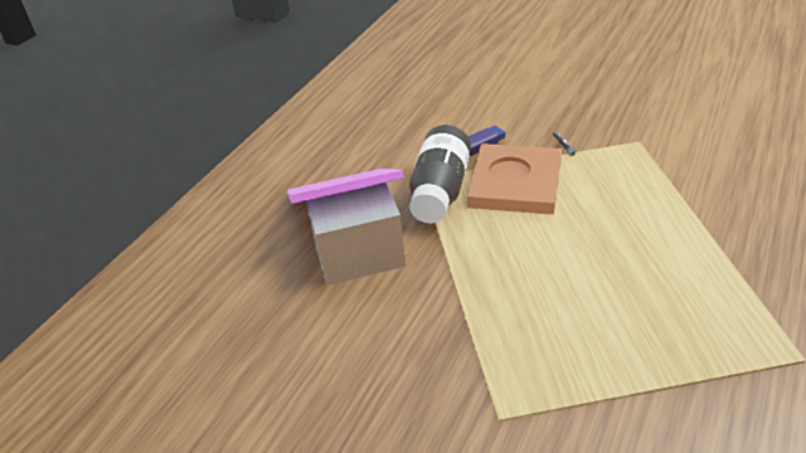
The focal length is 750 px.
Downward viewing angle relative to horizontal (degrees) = 40 deg
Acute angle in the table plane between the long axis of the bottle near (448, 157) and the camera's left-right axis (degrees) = 77 deg
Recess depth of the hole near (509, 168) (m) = 0.005 meters
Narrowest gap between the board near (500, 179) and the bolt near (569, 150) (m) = 0.007 meters
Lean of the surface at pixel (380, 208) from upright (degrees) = 90 deg
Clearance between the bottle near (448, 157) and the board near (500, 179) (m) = 0.007 meters
